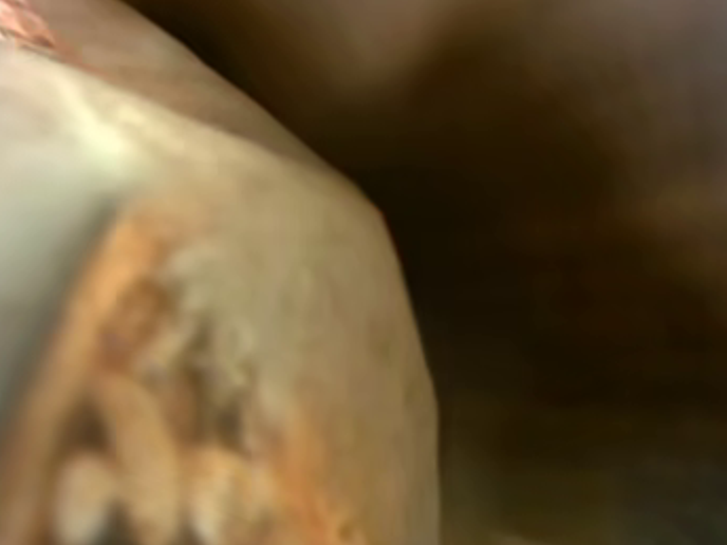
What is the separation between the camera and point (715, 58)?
0.158 feet

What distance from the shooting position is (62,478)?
54mm

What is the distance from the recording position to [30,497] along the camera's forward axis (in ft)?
0.173

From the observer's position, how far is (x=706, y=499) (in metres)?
0.066

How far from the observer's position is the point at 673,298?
0.059 meters

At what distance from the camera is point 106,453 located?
0.057m

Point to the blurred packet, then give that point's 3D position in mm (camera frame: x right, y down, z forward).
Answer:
(134, 417), at (-20, 12, 59)

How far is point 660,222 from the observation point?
0.057m

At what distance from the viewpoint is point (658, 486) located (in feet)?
0.231

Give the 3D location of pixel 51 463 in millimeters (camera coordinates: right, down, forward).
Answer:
(-25, 15, 54)
